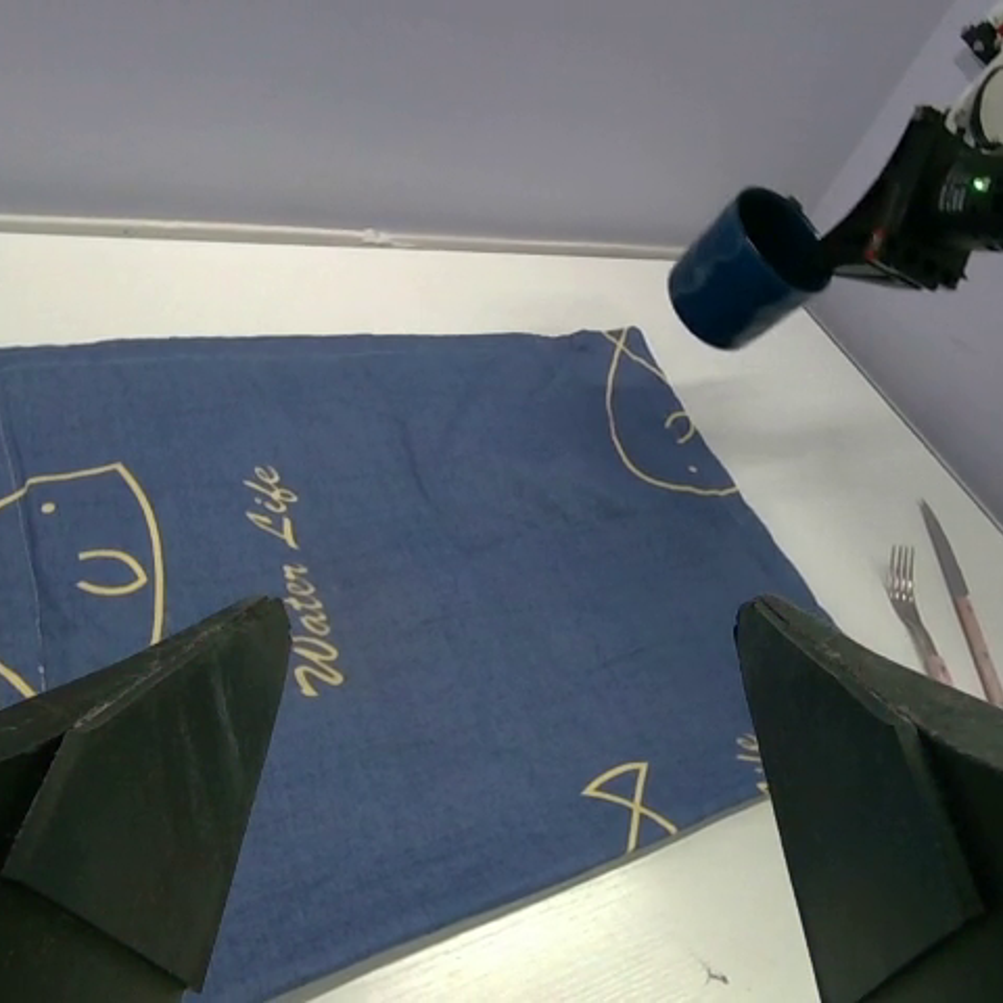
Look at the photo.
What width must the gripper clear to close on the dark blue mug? about 106 mm
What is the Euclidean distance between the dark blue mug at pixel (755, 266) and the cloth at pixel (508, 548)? about 247 mm
